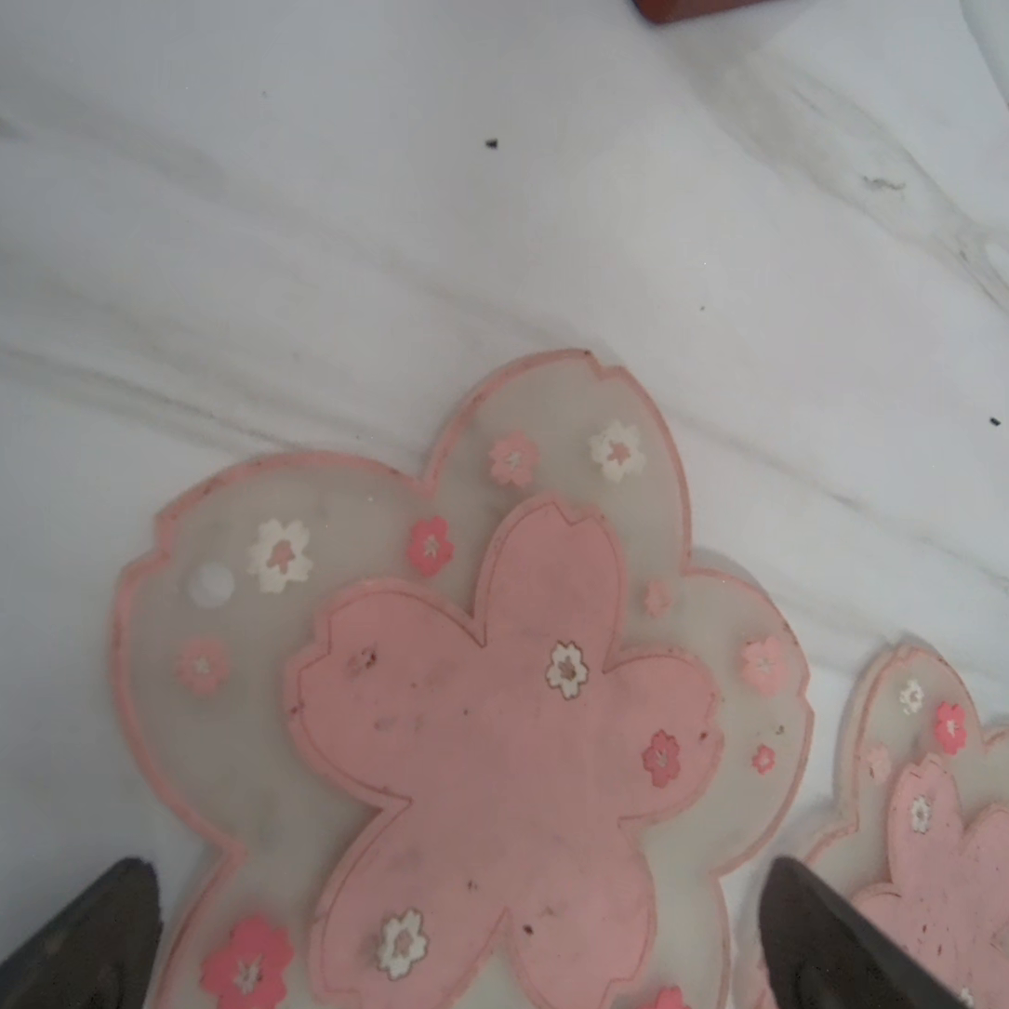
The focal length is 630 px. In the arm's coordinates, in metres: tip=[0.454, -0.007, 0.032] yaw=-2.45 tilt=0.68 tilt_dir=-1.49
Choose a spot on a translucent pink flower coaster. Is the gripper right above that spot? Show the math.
Translucent pink flower coaster: at (471, 723)
Where the gripper would land: (400, 848)
Offset right in the picture ~ 0.014 m
Offset up in the picture ~ 0.021 m
Picture right, in the arm's axes = (cos(yaw), sin(yaw)) = (cos(-2.45), sin(-2.45)) = (-0.770, -0.638)
Picture up, in the arm's axes = (-sin(yaw), cos(yaw)) = (0.638, -0.770)
Move = offset right * picture right + offset up * picture up = 0.014 * (-0.770, -0.638) + 0.021 * (0.638, -0.770) = (0.003, -0.025) m
New position = tip + move = (0.454, -0.007) + (0.003, -0.025) = (0.457, -0.032) m
Length of the move = sqrt(0.003**2 + (-0.025)**2) = 0.025 m
Lined up (within 0.02 m)? 0.025 >= 0.02, so no
